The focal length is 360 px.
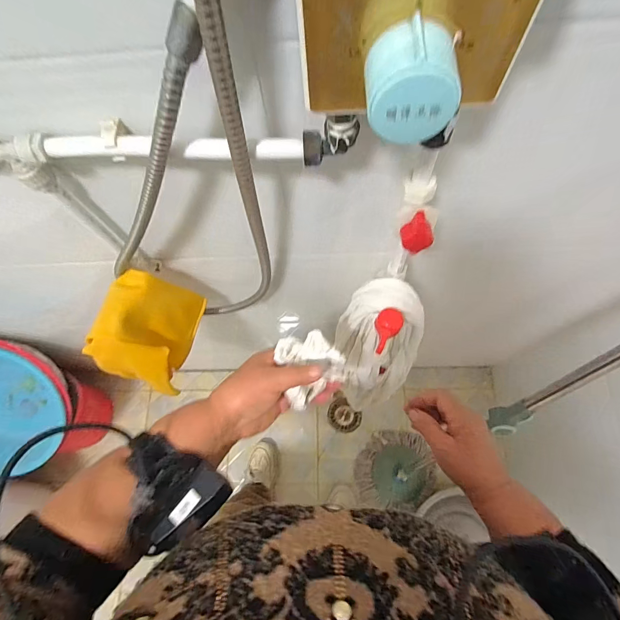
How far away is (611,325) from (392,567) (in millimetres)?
710

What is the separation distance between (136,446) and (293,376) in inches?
5.95

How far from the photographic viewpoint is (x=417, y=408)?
1.379ft

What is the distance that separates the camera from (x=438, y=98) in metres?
0.19

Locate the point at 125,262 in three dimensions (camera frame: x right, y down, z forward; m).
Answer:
(-0.229, -0.060, 0.451)

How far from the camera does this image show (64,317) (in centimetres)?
96.9

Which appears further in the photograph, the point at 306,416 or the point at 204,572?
the point at 306,416

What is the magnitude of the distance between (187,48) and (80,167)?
0.26 meters

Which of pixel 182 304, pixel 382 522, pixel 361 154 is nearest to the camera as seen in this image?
pixel 382 522

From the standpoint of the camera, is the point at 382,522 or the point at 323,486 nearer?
the point at 382,522

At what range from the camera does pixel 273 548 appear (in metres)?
0.23

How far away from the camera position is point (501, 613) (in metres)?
0.20

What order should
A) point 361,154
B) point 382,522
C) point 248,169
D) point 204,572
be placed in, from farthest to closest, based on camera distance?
point 361,154
point 248,169
point 382,522
point 204,572

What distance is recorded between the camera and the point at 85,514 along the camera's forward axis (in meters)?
0.28

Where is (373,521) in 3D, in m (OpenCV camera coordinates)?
(0.044, 0.146, 0.251)

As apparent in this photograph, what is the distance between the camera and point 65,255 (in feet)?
4.37

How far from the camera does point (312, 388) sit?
412 mm

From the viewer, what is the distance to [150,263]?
535mm

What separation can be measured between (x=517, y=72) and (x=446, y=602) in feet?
1.17

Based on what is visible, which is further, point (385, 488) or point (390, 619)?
point (385, 488)

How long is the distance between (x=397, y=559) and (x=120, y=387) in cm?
126.5

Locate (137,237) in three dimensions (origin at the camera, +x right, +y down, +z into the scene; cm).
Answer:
(-18.8, -7.8, 39.4)
